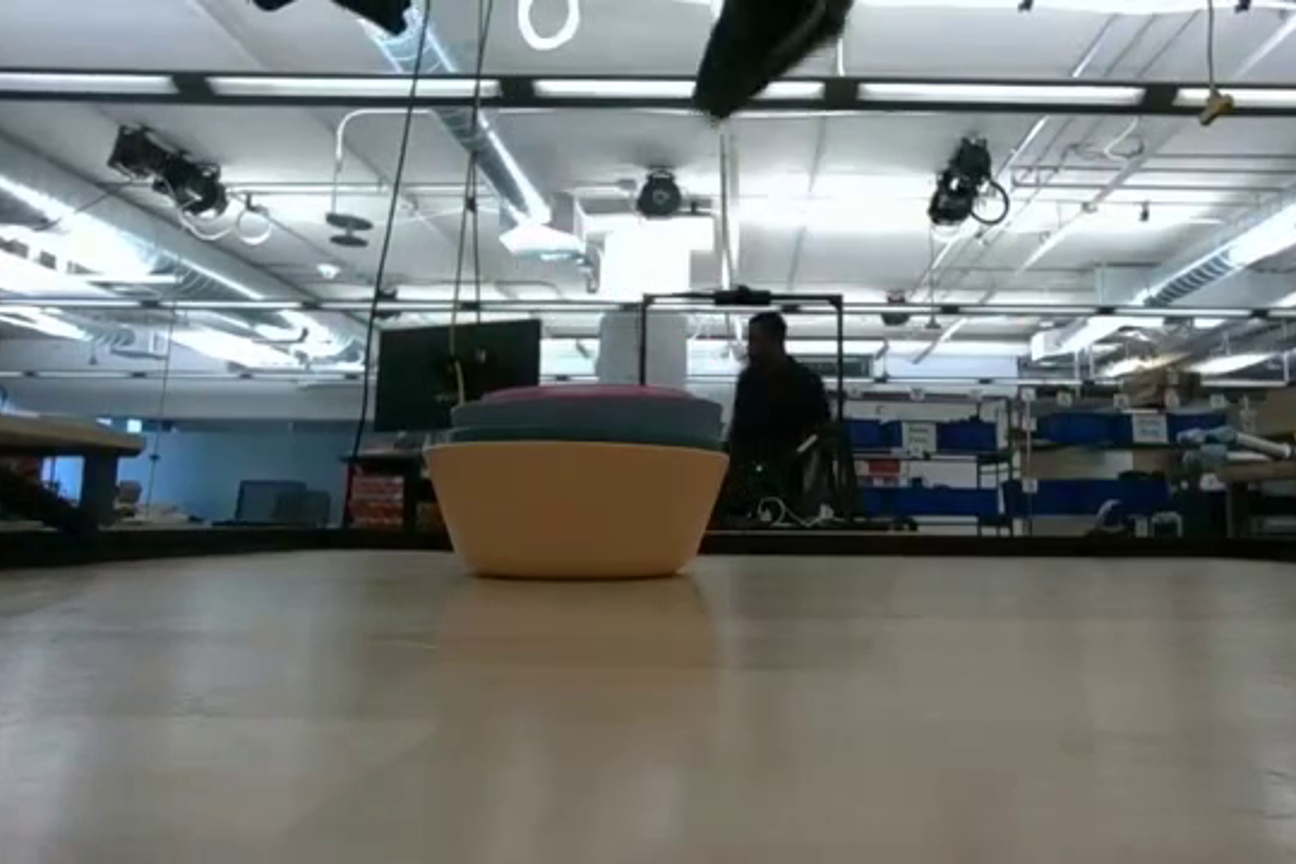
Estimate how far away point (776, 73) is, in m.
0.420
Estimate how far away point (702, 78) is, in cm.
38.8
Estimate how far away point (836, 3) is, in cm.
44.2
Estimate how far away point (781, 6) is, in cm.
36.7
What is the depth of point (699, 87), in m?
0.391
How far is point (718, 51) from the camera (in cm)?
38.1
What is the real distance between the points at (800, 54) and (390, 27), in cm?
24.4
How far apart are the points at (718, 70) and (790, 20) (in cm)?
4.2
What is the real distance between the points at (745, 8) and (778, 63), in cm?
5.0
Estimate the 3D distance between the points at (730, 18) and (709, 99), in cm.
3.8
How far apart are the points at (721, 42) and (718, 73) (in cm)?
1.4
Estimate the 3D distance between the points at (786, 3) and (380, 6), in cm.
25.5
